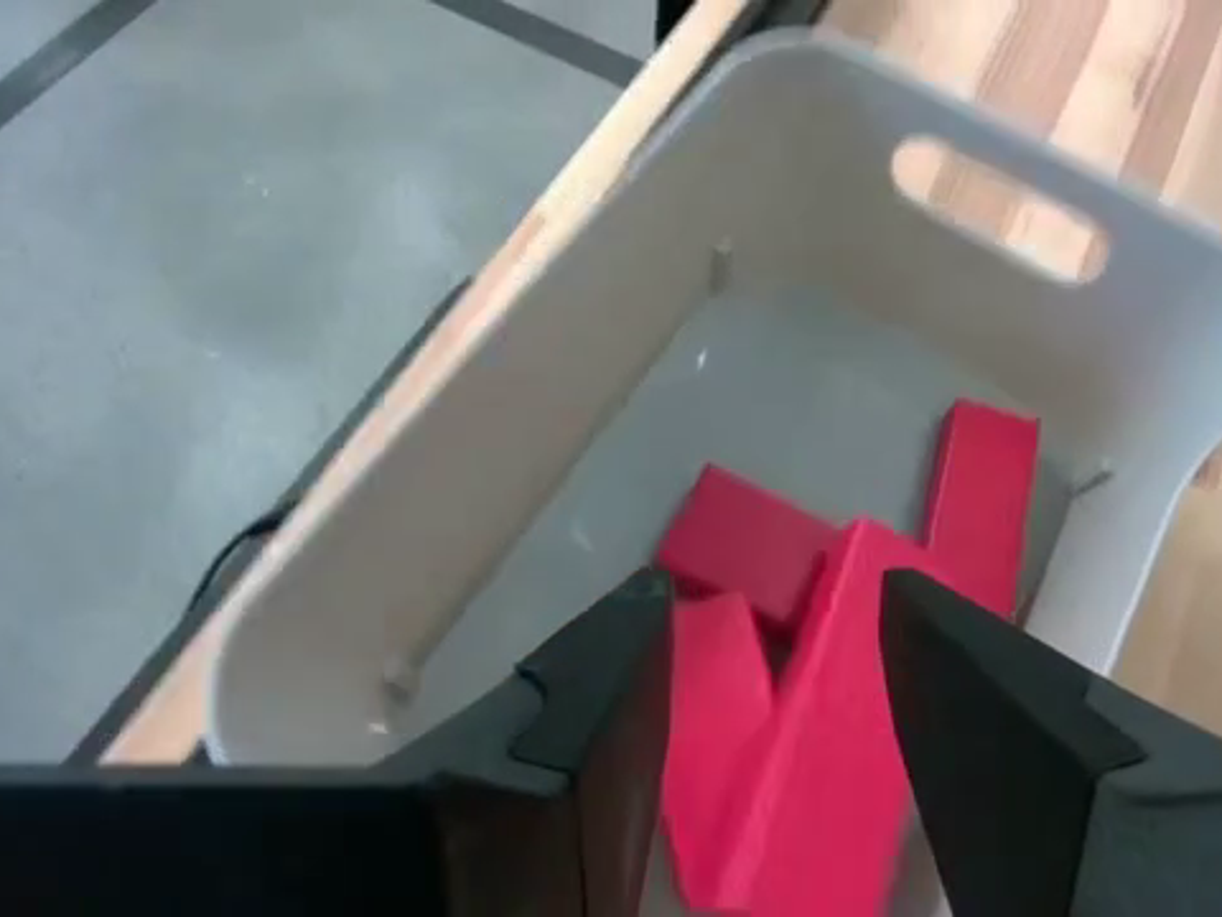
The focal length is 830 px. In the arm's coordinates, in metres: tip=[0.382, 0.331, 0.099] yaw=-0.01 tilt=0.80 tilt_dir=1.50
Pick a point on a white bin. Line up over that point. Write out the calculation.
White bin: at (1172, 281)
Spot straight below the gripper: (744, 709)
Offset right in the picture ≈ 0.099 m
Offset up in the picture ≈ 0.090 m
Picture right, in the arm's axes = (cos(yaw), sin(yaw)) = (cos(-0.01), sin(-0.01)) = (1.000, -0.010)
Picture up, in the arm's axes = (-sin(yaw), cos(yaw)) = (0.010, 1.000)
Move = offset right · picture right + offset up · picture up = 0.099 · (1.000, -0.010) + 0.090 · (0.010, 1.000) = (0.100, 0.089) m
Target = tip + move = (0.382, 0.331) + (0.100, 0.089) = (0.482, 0.420) m
Distance to move = √(0.100² + 0.089²) = 0.134 m
Lined up already (within 0.02 m)? 0.134 ≥ 0.02, so no
